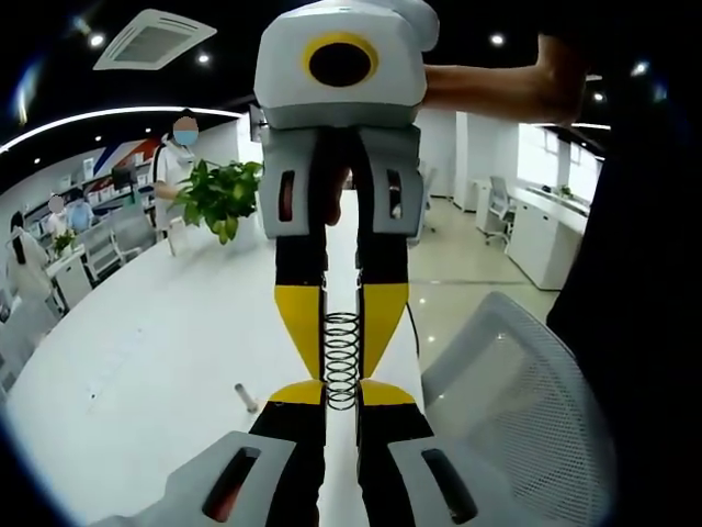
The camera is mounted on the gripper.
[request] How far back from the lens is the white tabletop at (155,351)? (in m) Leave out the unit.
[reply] 0.332
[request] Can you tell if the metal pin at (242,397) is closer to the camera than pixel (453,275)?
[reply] Yes
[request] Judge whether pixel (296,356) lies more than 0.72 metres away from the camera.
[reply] No
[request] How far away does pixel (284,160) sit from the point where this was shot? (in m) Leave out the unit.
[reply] 0.102
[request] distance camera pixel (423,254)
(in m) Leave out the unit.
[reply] 2.484
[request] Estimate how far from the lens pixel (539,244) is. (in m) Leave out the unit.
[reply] 1.674
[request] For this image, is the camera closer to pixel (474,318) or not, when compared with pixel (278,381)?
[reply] Yes
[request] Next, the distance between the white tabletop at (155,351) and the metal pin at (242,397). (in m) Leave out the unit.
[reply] 0.271
